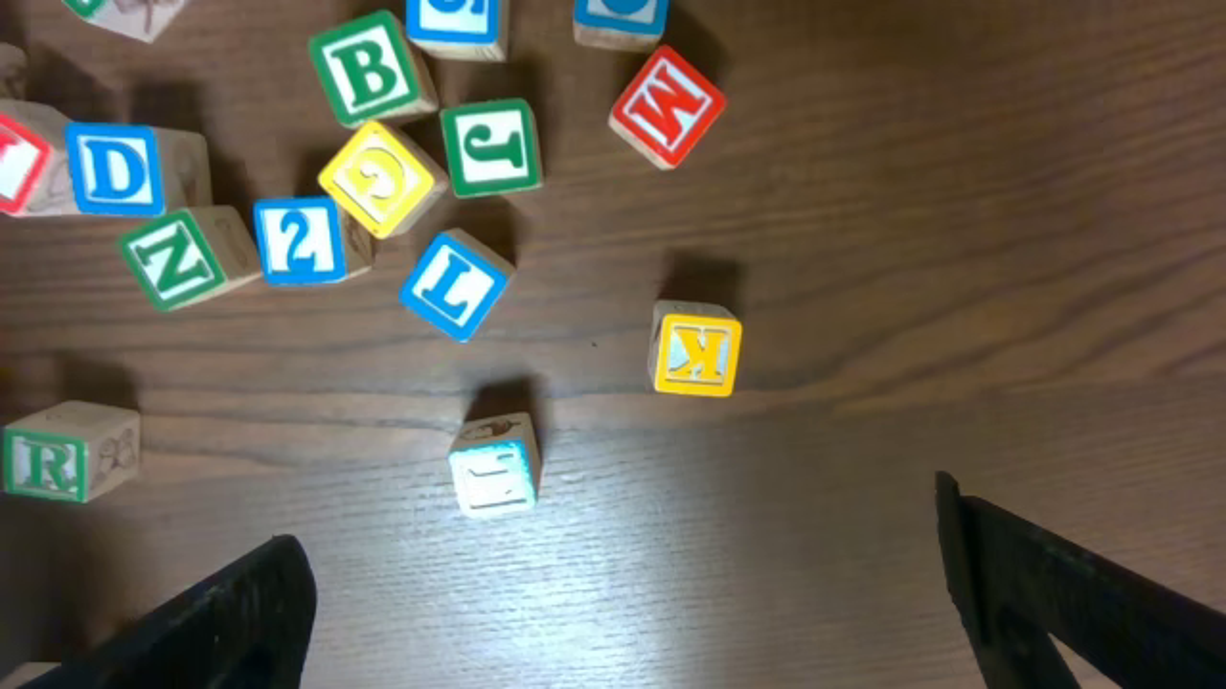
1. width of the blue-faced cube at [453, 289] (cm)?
3.0 centimetres.
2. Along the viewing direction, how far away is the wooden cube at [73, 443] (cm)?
23.5 centimetres.
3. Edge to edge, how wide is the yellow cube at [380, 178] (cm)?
3.3 centimetres.
